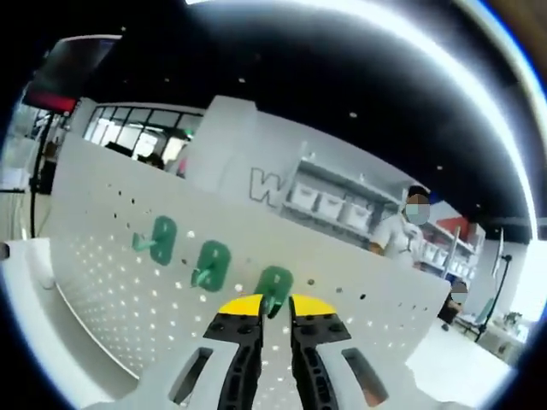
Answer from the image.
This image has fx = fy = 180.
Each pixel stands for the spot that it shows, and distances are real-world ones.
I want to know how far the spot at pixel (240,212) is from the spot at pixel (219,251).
Looks like 3.5 cm.
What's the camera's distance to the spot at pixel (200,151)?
Depth: 250.2 cm.
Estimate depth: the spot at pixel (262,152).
Somewhere near 261.1 cm.
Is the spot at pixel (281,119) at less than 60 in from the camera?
no
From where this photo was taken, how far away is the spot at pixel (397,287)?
13.1 cm from the camera.
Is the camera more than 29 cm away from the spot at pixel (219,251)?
no
